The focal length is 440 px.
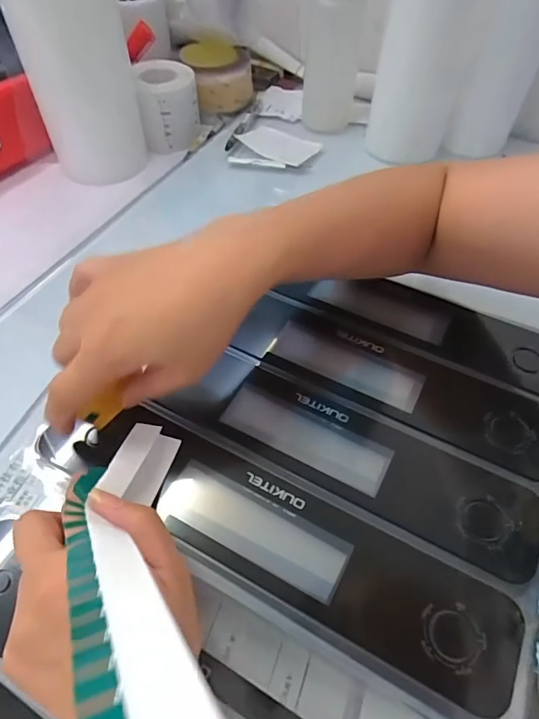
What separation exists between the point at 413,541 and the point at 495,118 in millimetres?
567

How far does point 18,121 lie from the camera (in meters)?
0.550

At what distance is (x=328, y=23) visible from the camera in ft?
1.862

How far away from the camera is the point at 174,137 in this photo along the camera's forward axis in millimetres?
610

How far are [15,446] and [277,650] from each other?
248mm

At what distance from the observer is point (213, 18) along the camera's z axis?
25.06 inches

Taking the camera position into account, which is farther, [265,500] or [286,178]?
[286,178]

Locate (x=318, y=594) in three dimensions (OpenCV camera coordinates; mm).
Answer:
(28, 137, 241)

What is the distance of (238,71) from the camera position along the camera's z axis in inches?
24.93

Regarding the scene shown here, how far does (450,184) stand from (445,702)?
31.9 cm

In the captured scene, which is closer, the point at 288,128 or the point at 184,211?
the point at 184,211

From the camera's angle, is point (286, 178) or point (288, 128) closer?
point (286, 178)

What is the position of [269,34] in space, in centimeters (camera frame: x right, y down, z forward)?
(0.1, -46.9, 67.6)

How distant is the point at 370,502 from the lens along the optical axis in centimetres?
27.2

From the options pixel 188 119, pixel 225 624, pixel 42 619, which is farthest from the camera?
pixel 188 119

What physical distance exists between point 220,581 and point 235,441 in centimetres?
8.9

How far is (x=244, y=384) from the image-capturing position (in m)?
0.326

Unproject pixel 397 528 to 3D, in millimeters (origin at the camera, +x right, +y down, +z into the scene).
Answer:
(79, 106, 261)

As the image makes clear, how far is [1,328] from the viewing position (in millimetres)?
402

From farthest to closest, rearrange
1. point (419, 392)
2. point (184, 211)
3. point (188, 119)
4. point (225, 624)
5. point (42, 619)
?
point (188, 119) → point (184, 211) → point (419, 392) → point (225, 624) → point (42, 619)

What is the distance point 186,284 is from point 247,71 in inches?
21.53

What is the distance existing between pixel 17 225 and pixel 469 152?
0.589 metres

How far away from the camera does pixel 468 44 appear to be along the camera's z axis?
0.503 m
